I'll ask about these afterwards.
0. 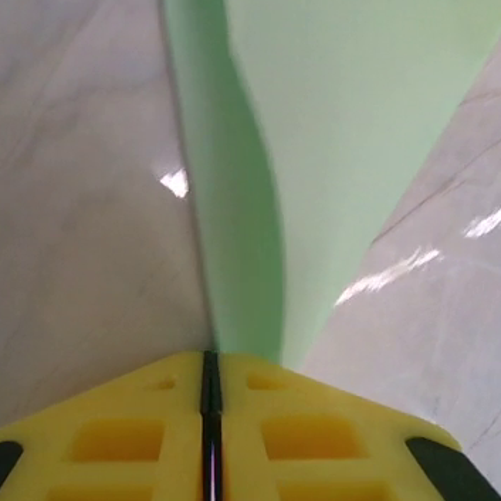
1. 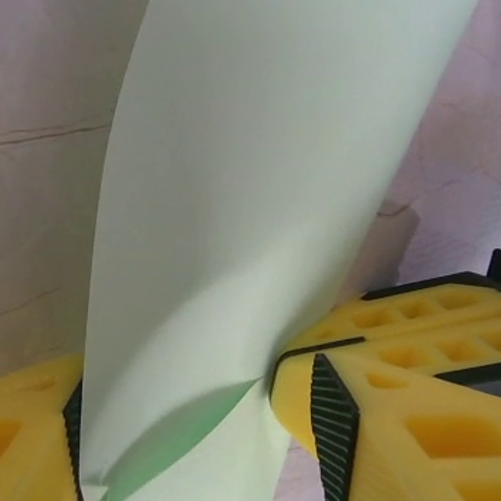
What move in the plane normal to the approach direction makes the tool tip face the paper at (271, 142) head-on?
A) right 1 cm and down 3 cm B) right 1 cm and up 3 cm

B) right 1 cm and up 3 cm

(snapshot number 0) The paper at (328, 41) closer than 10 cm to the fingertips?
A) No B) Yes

B) Yes

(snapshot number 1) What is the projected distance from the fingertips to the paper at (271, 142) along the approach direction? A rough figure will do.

3 cm

